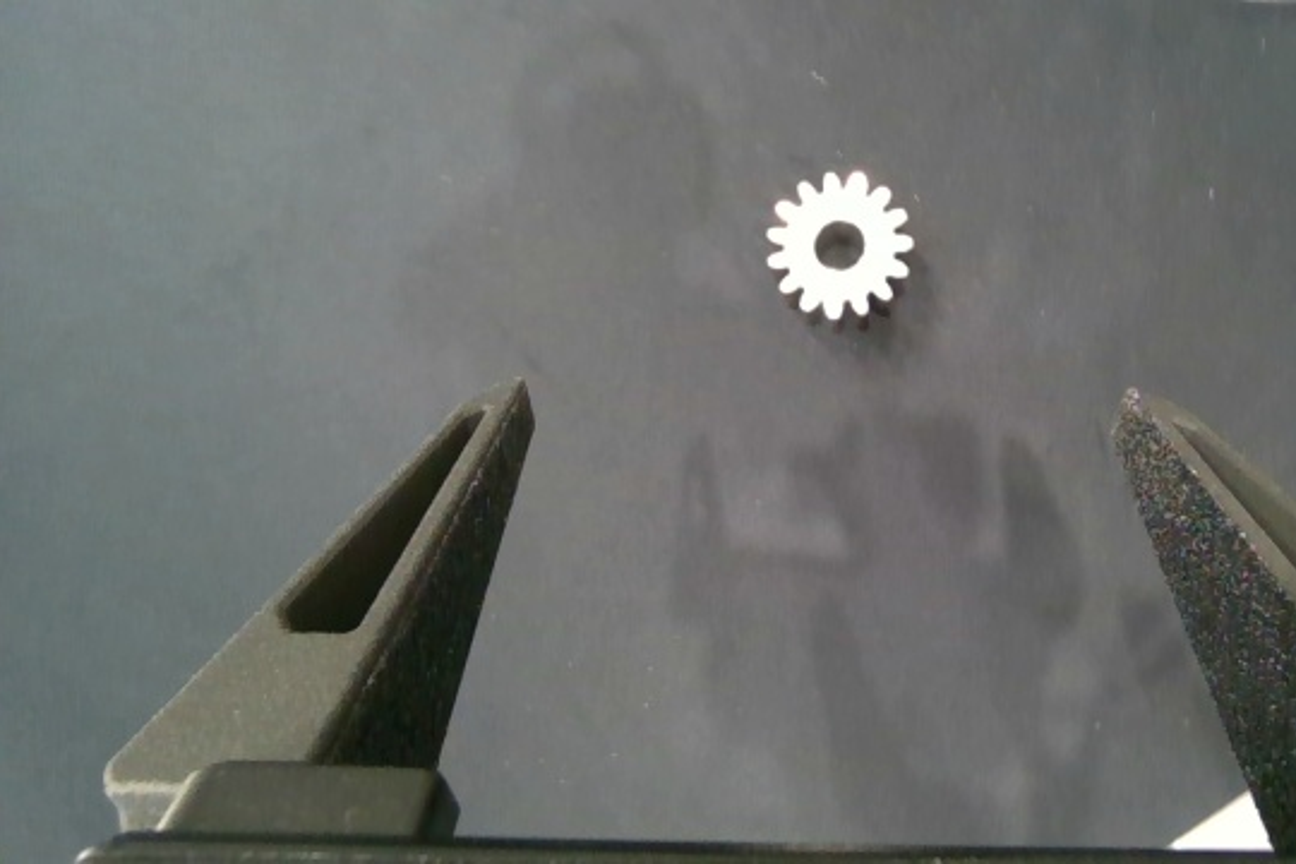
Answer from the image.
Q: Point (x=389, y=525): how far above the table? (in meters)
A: It's 0.167 metres up.
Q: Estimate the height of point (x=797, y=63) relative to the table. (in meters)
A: It's 0.000 metres up.
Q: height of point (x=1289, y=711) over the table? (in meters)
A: It's 0.168 metres up.
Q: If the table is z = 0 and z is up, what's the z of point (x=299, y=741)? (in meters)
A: It's 0.195 metres up.
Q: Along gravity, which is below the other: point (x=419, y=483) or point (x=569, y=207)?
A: Point (x=569, y=207) is lower.
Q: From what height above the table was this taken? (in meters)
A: It's 0.254 metres up.
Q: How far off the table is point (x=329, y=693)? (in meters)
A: It's 0.191 metres up.
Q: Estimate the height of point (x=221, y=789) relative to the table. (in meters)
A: It's 0.200 metres up.
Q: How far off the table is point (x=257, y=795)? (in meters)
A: It's 0.200 metres up.
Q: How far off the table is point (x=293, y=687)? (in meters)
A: It's 0.190 metres up.
